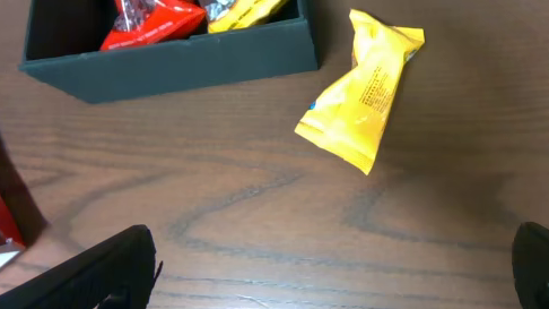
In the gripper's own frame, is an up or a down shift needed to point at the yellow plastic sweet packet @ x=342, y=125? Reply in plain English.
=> In the gripper's own frame, the vertical direction toward the yellow plastic sweet packet @ x=342, y=125 is down.
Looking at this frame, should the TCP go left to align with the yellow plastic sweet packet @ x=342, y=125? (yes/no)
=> No.
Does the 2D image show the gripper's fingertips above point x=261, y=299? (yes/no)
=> Yes.
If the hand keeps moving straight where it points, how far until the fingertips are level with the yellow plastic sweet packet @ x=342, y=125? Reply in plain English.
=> For the fingertips to be even with the yellow plastic sweet packet @ x=342, y=125, the arm must advance 7.1in.
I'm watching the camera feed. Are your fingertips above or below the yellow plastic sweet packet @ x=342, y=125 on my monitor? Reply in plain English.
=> In the photo, the fingertips are below the yellow plastic sweet packet @ x=342, y=125.
